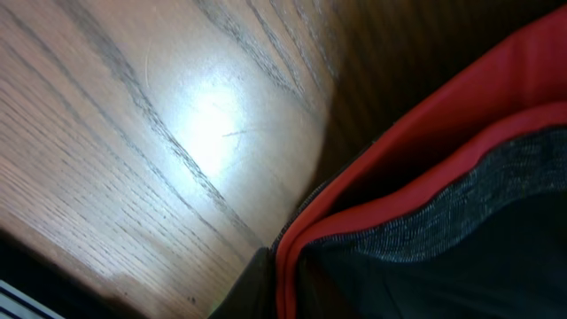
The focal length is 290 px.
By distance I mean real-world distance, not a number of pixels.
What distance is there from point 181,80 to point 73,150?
7.3 centimetres

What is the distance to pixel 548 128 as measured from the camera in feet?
0.391

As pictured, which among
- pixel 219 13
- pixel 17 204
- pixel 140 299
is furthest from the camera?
pixel 140 299

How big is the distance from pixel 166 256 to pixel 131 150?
0.074 metres

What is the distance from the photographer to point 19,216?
17.1 centimetres

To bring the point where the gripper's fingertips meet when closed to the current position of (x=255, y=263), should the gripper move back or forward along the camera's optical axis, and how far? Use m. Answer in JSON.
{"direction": "back", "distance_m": 0.017}

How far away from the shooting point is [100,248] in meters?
0.179

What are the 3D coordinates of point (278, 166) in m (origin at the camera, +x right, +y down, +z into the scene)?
(-0.004, 0.003, 0.142)

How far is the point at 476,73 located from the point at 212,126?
111 millimetres

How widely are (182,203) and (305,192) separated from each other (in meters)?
0.067

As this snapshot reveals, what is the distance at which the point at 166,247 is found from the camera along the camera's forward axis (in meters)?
0.175

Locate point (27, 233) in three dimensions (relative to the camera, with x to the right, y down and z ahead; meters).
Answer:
(-0.161, 0.046, 0.177)

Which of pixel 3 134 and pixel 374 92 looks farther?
pixel 3 134

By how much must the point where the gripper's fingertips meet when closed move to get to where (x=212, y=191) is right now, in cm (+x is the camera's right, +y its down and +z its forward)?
(-3.8, -1.7, 5.7)

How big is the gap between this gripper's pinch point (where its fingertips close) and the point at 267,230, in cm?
6.8

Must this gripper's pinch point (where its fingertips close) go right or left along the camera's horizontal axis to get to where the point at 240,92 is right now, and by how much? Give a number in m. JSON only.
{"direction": "left", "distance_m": 0.019}

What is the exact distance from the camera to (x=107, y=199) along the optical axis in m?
0.160

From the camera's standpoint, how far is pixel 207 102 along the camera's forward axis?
0.129 meters

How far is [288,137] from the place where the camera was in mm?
135

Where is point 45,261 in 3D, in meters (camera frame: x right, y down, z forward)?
(-0.159, 0.067, 0.189)

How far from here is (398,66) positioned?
0.382ft

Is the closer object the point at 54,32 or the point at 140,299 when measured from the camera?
the point at 54,32

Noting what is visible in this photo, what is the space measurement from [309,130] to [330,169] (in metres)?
0.023

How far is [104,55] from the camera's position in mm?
122

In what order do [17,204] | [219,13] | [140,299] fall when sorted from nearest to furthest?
[219,13] < [17,204] < [140,299]

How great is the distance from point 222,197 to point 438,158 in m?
0.106
